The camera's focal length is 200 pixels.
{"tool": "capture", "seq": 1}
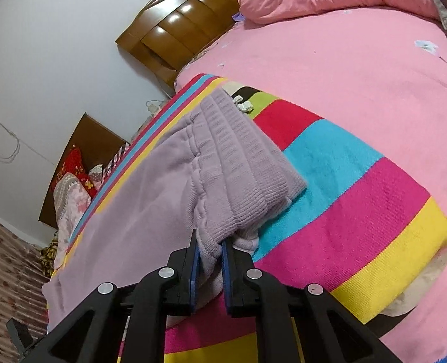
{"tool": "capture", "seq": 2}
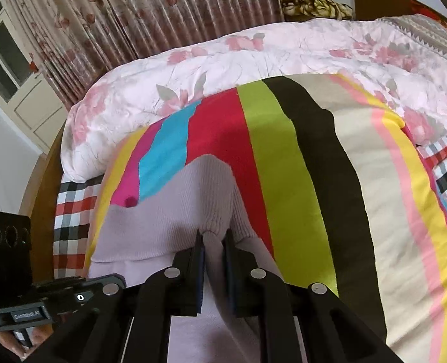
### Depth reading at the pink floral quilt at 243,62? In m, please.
Around 0.424 m.

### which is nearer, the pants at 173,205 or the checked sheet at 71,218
The pants.

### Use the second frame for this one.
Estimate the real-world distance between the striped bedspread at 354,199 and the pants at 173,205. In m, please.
Around 0.152 m.

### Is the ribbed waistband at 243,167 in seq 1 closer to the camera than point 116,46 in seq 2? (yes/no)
Yes.

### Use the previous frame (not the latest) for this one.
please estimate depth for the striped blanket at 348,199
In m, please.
Around 0.103 m.

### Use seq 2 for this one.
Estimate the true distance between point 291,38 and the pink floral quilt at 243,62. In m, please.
Around 0.401 m.

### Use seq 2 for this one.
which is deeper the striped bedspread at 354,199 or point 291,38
Point 291,38.

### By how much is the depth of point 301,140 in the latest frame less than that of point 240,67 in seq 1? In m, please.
0.377 m.

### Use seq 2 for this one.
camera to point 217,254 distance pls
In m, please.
Around 0.106 m.

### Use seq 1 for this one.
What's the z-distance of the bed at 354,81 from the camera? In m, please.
Around 0.226 m.

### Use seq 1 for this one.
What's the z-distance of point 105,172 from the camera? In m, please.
Around 1.491 m.

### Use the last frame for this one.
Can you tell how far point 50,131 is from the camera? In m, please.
Around 1.484 m.

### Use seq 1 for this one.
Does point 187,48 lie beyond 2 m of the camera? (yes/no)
No.

